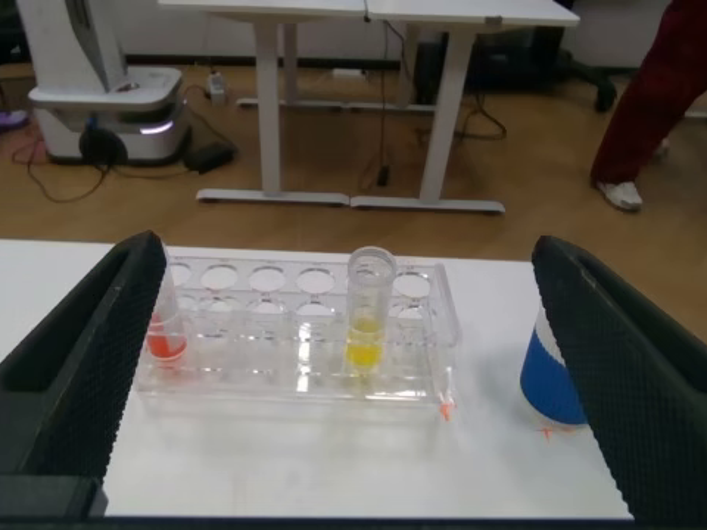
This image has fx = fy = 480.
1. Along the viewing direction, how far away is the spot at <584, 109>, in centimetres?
Around 279.6 cm.
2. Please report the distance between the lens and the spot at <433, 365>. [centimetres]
Depth: 37.2 cm.
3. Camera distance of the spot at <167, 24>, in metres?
The spot at <167, 24> sits about 2.988 m away.
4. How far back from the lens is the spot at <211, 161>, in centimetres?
Close to 200.8 cm.
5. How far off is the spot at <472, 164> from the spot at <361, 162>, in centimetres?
About 50.0 cm apart.
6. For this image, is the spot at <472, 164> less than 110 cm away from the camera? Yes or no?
no
